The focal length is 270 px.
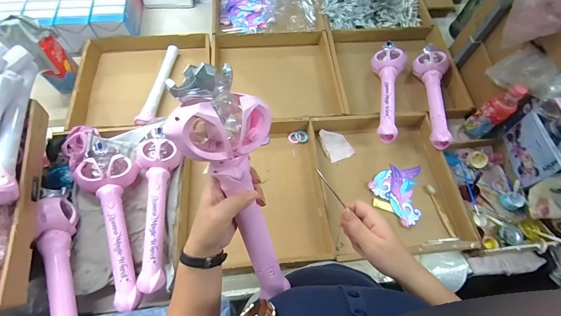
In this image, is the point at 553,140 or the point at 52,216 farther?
the point at 553,140

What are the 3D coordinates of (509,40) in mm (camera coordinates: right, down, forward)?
(534, -273, 635)

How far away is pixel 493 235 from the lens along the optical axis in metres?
0.70

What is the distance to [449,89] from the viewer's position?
885 millimetres

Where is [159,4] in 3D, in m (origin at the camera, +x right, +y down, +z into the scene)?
(-0.439, -0.557, 0.984)

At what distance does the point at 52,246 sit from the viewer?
0.52m

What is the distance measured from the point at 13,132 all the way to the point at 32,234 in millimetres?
190

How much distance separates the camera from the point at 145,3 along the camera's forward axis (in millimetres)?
969

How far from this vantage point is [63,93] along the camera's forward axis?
812 mm

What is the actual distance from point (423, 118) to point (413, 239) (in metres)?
0.35

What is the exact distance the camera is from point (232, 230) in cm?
36.7

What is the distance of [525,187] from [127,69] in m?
1.22

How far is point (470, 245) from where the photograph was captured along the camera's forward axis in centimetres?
64.4

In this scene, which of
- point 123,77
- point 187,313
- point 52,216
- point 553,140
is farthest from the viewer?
point 123,77

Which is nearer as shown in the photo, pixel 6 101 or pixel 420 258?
pixel 6 101

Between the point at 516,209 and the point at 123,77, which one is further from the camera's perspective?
the point at 123,77

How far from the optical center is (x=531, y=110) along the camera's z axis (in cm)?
67.2

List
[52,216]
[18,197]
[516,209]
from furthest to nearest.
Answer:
1. [516,209]
2. [52,216]
3. [18,197]

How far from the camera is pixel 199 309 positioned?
1.116ft

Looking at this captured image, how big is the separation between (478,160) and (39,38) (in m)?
1.20

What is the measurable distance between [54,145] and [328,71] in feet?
2.56

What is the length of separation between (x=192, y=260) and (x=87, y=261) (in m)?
0.39

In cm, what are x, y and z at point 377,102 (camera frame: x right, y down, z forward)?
(29.5, -17.0, 83.1)
